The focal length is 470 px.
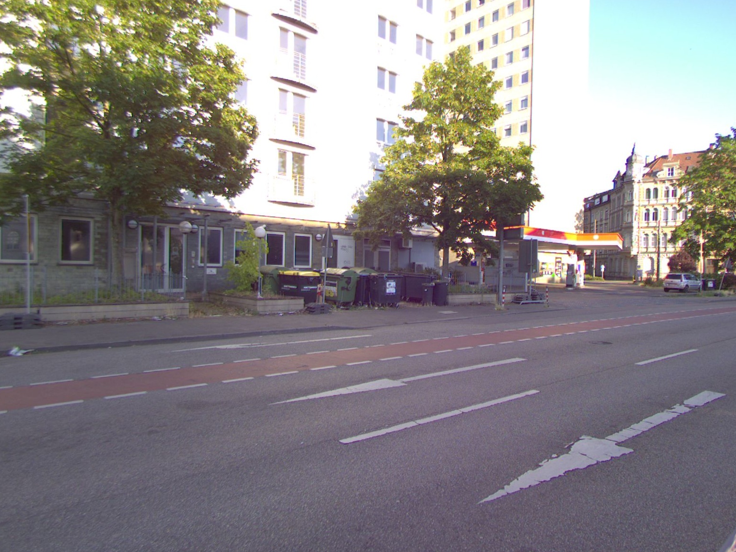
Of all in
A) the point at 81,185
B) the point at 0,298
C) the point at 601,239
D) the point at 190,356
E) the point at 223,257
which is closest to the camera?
the point at 190,356

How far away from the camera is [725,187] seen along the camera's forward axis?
4727cm

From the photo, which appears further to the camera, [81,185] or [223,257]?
[223,257]

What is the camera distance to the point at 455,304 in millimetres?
20110

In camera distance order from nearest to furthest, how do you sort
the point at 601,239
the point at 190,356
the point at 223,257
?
the point at 190,356 → the point at 223,257 → the point at 601,239

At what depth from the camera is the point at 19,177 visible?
39.8ft

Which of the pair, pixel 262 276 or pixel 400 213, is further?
pixel 400 213

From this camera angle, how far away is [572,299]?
24964mm

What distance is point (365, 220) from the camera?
2079 cm

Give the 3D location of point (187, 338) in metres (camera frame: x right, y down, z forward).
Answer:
(-4.17, 1.40, 11.19)

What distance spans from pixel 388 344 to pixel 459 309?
9.24 metres

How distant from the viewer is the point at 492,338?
10879 mm

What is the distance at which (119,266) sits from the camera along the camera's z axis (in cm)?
1408

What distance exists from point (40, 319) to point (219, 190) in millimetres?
5254

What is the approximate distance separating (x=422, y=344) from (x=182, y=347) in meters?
4.99

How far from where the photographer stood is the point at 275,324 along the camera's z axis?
43.5 feet

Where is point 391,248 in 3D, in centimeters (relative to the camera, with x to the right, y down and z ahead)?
(140, -153, 2709)

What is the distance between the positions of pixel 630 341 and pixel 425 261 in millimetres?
18129

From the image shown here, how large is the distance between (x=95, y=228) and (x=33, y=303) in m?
6.45

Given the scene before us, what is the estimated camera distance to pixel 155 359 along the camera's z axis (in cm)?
840

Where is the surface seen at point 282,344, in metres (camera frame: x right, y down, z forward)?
(-1.81, 1.41, 10.19)

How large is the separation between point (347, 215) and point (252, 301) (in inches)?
412

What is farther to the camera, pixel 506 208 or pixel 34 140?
pixel 506 208
